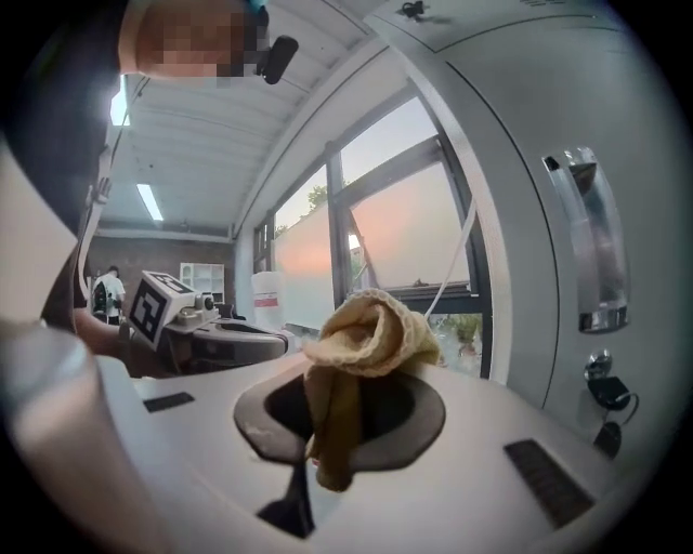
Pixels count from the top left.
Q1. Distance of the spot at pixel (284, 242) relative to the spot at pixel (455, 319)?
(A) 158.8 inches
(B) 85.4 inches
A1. B

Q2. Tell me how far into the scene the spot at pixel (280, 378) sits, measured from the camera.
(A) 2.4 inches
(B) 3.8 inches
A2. A

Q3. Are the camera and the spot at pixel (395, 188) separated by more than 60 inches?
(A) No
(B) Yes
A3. A

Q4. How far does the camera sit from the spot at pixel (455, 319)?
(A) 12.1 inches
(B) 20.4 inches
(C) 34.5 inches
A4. C

